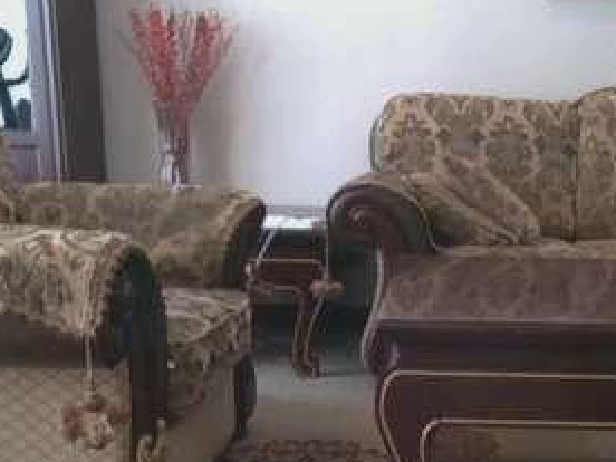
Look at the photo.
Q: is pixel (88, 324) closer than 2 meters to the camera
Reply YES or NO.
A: YES
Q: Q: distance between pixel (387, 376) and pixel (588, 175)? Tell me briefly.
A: The estimated distance from pixel (588, 175) to pixel (387, 376) is 1.95 meters.
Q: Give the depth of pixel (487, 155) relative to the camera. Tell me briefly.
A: Pixel (487, 155) lies at roughly 3.26 meters from the camera.
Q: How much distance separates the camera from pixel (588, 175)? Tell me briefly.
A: The depth of pixel (588, 175) is 3.23 meters.
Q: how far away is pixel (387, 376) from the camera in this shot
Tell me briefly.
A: The distance from the camera to pixel (387, 376) is 1.57 meters.
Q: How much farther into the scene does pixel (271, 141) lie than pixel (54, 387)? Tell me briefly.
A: Depth-wise, pixel (271, 141) exceeds pixel (54, 387) by 2.23 meters.
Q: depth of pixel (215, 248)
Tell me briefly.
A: In camera coordinates, pixel (215, 248) has a depth of 2.18 meters.
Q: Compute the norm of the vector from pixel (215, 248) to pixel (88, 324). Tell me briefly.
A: Pixel (88, 324) lies at a distance from pixel (215, 248) of about 0.86 meters.
